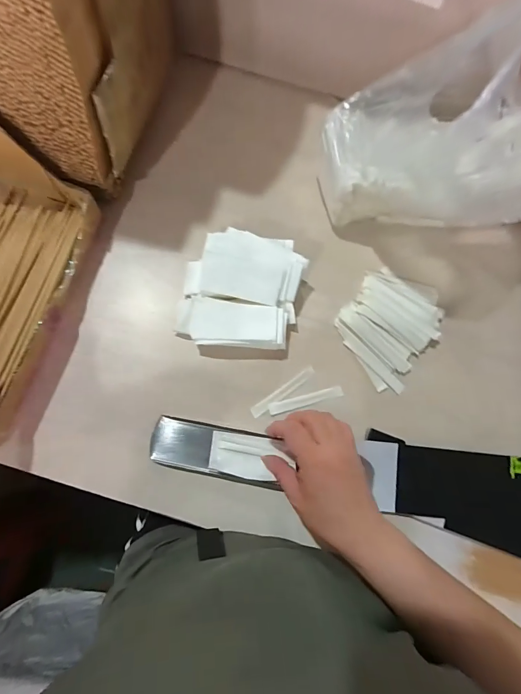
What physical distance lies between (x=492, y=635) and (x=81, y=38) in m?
0.59

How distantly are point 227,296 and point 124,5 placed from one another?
30.2 centimetres

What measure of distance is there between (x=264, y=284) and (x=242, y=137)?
0.823 feet

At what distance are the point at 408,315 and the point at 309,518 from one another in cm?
26.9

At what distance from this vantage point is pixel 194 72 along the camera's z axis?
523mm

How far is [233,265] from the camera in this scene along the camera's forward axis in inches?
16.36

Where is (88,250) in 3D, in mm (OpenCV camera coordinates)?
(-218, -120, 420)

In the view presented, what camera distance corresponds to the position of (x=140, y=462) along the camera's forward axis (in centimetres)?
38.6

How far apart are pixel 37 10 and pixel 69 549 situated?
108.8cm

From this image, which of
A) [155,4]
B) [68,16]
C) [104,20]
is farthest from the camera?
[155,4]

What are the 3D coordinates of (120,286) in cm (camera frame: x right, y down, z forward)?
(-18.0, -7.6, 42.9)

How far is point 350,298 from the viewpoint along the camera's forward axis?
1.477 ft

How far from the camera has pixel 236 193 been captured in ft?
1.55

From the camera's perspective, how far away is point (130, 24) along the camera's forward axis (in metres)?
0.36

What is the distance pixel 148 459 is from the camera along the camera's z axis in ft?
1.27

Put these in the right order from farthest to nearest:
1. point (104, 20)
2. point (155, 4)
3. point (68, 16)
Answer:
point (155, 4) > point (104, 20) > point (68, 16)

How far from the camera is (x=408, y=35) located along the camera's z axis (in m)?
0.45

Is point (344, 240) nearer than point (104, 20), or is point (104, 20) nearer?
point (104, 20)

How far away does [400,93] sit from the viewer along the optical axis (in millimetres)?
386

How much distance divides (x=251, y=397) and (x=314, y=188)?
29.8 cm

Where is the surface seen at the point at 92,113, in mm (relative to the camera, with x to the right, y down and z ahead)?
(-172, -236, 343)

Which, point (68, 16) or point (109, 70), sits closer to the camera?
point (68, 16)

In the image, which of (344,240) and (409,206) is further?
(344,240)
